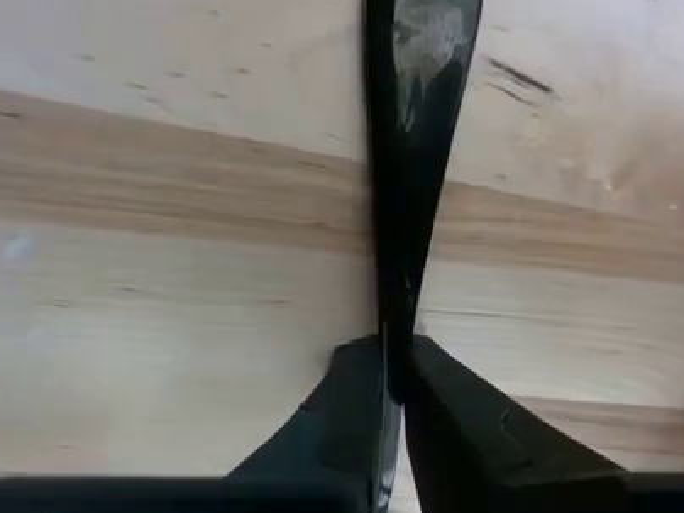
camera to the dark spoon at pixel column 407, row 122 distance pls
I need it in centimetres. 6.7 centimeters
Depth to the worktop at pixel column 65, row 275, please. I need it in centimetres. 7.0 centimeters
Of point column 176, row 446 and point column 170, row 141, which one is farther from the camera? Point column 176, row 446
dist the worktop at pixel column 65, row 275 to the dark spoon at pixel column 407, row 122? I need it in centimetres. 4.7 centimeters
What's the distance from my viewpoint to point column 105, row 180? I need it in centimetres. 6.5 centimeters
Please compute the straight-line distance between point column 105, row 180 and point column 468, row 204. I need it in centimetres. 4.6 centimeters
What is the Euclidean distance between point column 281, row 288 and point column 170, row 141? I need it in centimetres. 2.4 centimeters
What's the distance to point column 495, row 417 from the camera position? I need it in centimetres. 7.2 centimeters
